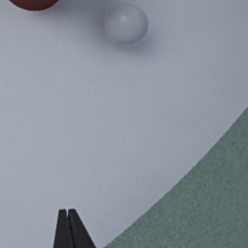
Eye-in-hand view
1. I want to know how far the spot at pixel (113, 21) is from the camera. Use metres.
It's 0.235 metres away.
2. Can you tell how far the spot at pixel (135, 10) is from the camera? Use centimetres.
Approximately 23.3 centimetres.
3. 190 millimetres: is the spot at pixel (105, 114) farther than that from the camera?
Yes.
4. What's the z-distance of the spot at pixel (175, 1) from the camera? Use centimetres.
It's roughly 31.5 centimetres from the lens.
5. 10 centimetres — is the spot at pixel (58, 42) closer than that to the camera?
No.
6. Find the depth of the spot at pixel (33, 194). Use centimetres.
Roughly 22.1 centimetres.
